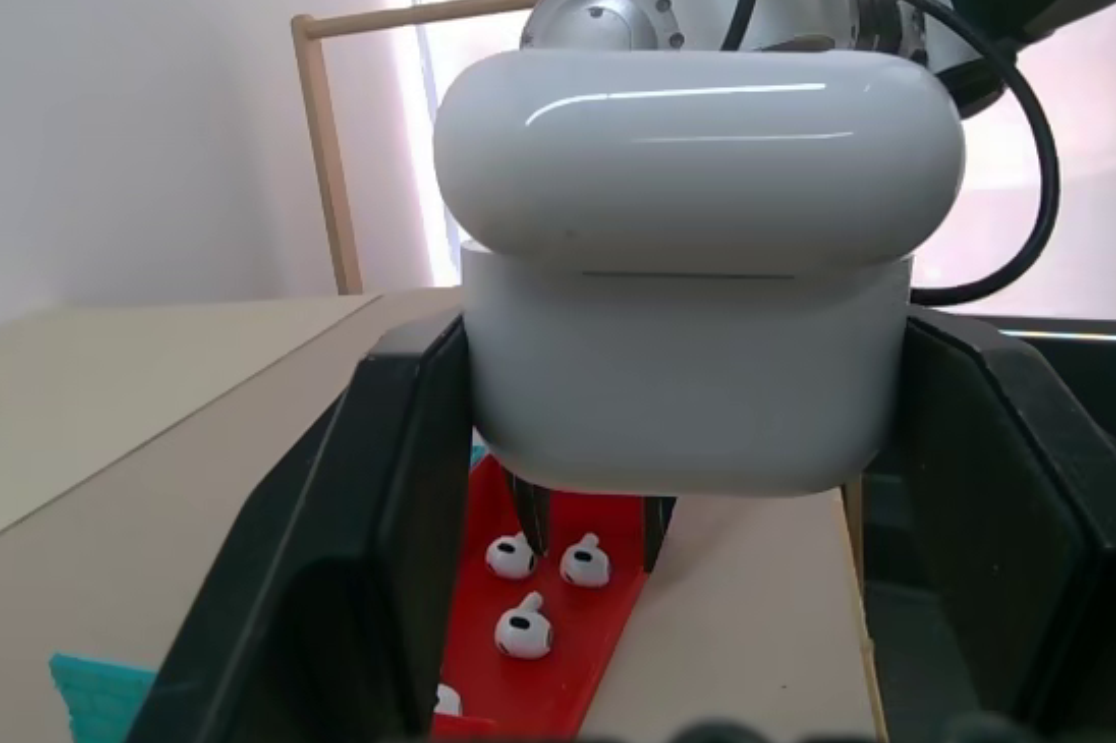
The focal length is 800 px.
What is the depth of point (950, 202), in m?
0.076
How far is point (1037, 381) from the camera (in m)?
0.073
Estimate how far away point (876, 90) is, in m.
0.073
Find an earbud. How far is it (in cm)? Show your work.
Pixel: (524, 634)
Opposite edges: (497, 625), (550, 625)
Apparent span = 550 - 497 = 53 px
Actual span ≈ 1.7 cm
Depth = focal length × actual span / apparent span = 800 × 1.7 / 53 = 25.7 cm
